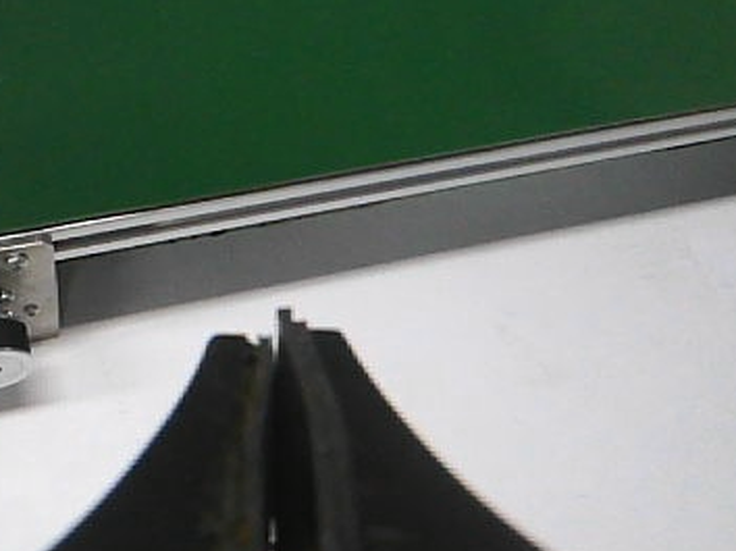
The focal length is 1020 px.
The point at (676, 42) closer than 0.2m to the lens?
No.
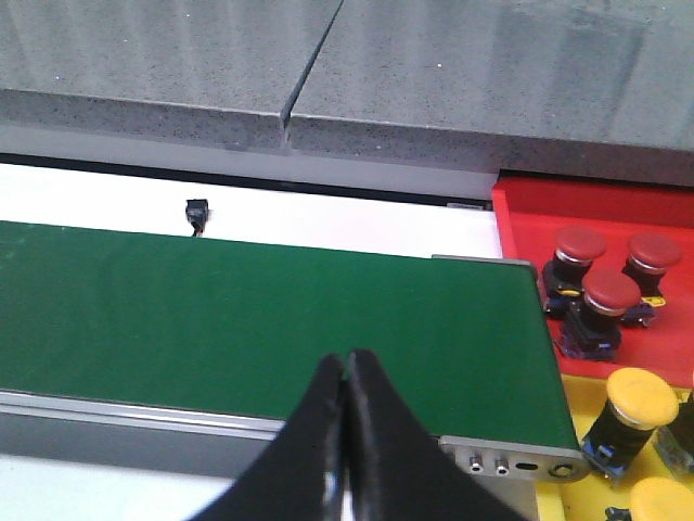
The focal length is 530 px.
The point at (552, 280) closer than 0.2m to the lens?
No.
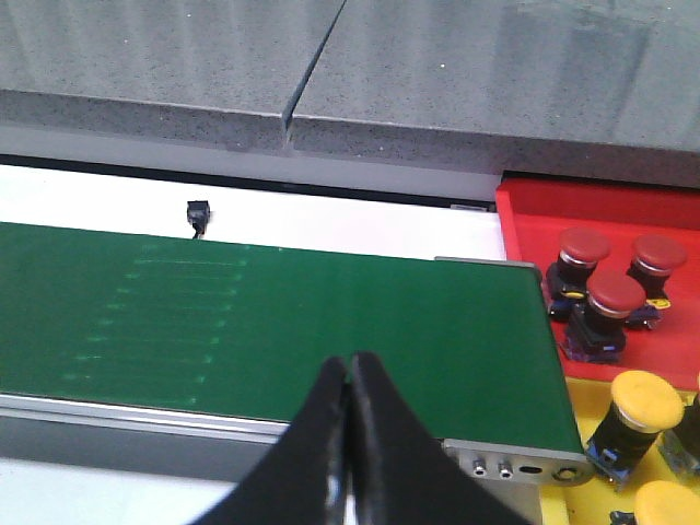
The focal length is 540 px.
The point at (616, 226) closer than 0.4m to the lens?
No.
